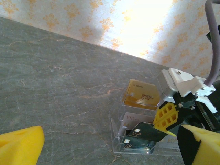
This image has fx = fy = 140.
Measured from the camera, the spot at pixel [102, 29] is 57.0 cm away.
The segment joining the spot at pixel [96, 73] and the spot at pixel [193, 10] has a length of 48.3 cm.
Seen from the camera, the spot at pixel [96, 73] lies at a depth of 45.5 cm.
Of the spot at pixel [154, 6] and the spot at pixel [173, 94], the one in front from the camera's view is the spot at pixel [173, 94].
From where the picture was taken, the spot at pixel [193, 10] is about 55.4 cm away.
